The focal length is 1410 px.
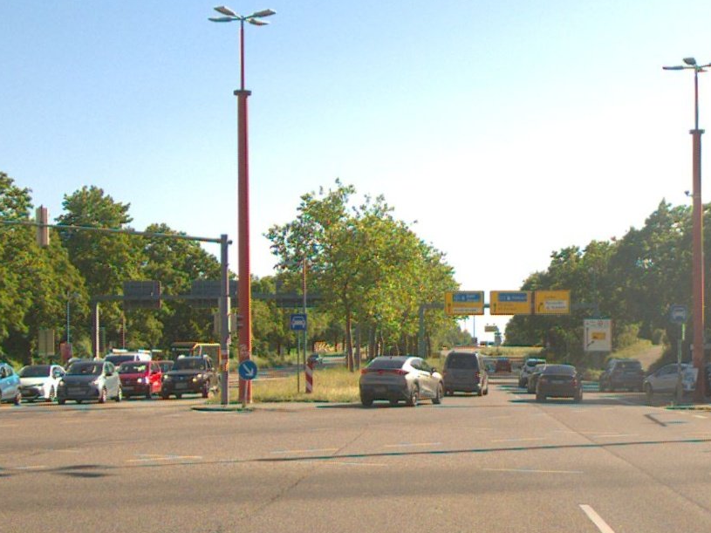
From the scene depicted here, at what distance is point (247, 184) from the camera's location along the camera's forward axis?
159ft

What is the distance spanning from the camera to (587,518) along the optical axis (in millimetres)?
13732

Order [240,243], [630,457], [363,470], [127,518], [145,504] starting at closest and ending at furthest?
[127,518] → [145,504] → [363,470] → [630,457] → [240,243]

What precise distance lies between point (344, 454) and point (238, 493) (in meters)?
6.81

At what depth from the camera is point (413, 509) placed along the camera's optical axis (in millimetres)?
14553

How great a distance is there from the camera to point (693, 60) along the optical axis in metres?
53.8

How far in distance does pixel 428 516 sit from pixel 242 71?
118ft

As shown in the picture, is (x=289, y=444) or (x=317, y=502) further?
(x=289, y=444)

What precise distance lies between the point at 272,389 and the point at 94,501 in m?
34.9

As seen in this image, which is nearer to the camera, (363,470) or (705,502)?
(705,502)

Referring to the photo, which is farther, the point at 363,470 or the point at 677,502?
the point at 363,470

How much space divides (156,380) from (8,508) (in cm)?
4356

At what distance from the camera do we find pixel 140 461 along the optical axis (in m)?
21.3

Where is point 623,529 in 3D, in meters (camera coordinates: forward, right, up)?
(13.13, 2.54, -2.37)

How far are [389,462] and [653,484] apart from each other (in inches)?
189

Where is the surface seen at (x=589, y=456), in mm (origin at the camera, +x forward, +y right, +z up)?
(22390, 3761, -2918)

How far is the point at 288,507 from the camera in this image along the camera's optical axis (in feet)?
49.1

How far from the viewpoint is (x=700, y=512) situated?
14.4m

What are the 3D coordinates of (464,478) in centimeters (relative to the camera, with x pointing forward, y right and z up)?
(1836, 144, -266)

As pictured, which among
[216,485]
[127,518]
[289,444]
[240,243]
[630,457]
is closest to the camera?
[127,518]

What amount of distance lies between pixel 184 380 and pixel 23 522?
41.4 m

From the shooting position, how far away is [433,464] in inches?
804

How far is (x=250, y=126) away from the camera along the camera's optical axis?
1919 inches
